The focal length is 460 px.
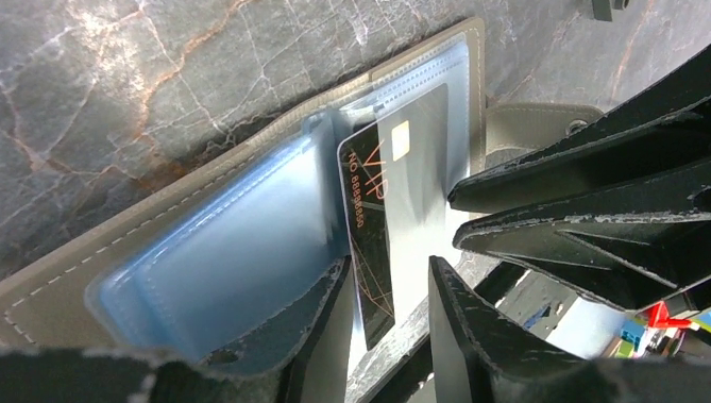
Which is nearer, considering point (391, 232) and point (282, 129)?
point (282, 129)

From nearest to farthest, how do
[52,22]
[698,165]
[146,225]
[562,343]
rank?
[52,22], [146,225], [698,165], [562,343]

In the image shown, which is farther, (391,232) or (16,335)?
(391,232)

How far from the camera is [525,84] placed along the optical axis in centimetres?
20.7

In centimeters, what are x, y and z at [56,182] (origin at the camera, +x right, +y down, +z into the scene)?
(-5.7, -0.4, 9.3)

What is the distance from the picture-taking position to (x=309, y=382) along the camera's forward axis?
68 millimetres

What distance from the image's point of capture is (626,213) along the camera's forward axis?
13.5 centimetres

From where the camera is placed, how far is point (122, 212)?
4.05 inches

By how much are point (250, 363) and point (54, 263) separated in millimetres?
51

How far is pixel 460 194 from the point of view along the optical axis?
173 mm

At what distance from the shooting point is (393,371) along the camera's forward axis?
0.228 m

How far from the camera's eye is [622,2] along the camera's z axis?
219mm

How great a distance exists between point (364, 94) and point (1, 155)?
84 mm

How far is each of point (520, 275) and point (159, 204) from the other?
0.244 meters

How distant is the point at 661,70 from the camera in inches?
14.15

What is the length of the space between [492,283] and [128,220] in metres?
0.224

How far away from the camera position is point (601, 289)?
0.169 meters

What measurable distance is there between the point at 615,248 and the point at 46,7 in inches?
6.59

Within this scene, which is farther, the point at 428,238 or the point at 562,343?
the point at 562,343

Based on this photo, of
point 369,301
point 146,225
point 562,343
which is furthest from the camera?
point 562,343

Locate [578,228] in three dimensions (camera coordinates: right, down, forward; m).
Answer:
(0.076, 0.009, 0.150)

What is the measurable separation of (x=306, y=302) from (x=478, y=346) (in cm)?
4.3

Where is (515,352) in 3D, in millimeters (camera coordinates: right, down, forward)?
(26, 25, 72)
